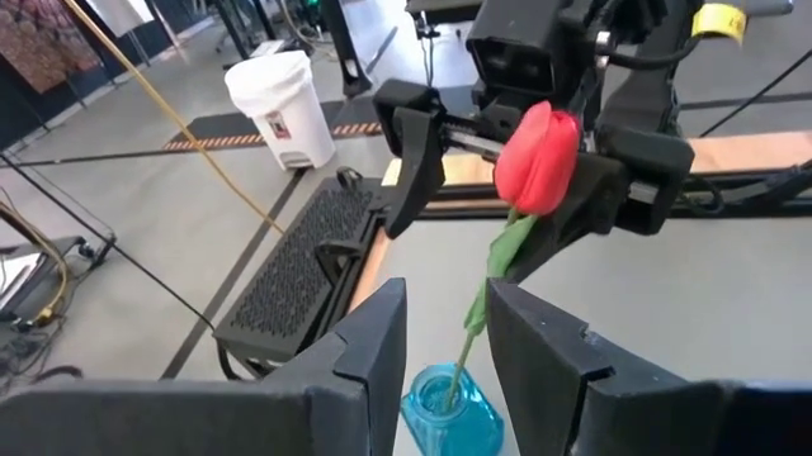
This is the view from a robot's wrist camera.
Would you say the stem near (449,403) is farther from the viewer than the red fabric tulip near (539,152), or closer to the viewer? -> farther
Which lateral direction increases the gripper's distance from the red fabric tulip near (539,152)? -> left
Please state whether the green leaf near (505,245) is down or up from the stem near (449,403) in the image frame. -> up
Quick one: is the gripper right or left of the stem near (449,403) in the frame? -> left
